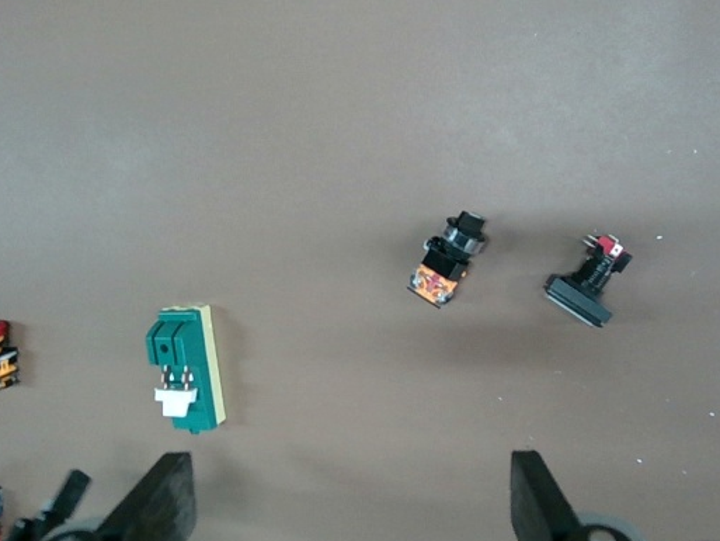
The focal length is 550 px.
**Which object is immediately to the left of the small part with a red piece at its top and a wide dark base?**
The black and orange switch-like part

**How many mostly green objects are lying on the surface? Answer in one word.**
One

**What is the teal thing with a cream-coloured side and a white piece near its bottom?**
A teal electrical component, possibly a relay or terminal block

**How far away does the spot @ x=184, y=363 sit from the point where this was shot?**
Seen from the camera, the spot @ x=184, y=363 lies at a depth of 502 mm.

